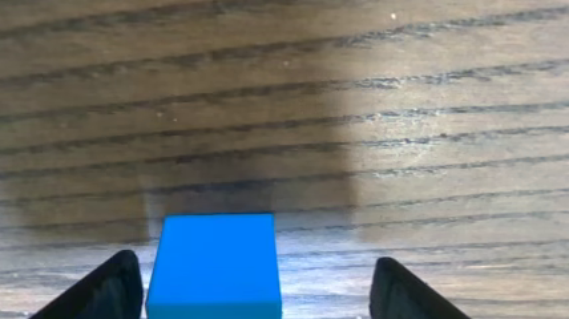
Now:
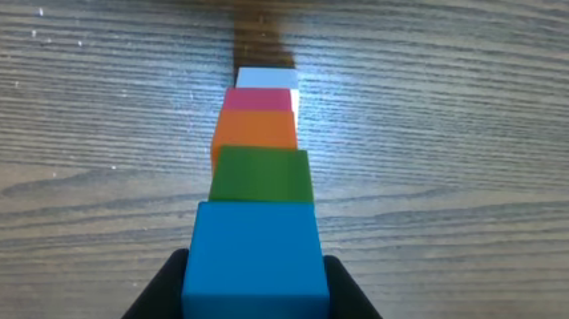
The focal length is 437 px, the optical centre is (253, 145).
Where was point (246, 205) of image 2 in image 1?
moved
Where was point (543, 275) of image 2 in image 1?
out of view
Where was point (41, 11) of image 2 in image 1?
out of view
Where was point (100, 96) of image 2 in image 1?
out of view
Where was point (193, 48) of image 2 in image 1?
out of view
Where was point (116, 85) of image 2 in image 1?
out of view
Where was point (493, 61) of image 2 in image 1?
out of view
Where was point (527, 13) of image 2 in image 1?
out of view
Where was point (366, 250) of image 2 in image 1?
out of view
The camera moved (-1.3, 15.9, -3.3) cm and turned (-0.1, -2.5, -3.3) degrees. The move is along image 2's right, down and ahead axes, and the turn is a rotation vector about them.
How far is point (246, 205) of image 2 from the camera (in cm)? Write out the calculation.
Same point in image 1: it moved, so can't triangulate
Depth ≈ 9.4 cm
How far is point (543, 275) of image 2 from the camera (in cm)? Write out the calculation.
Same point in image 1: out of view, so can't triangulate
Depth ≈ 25.0 cm
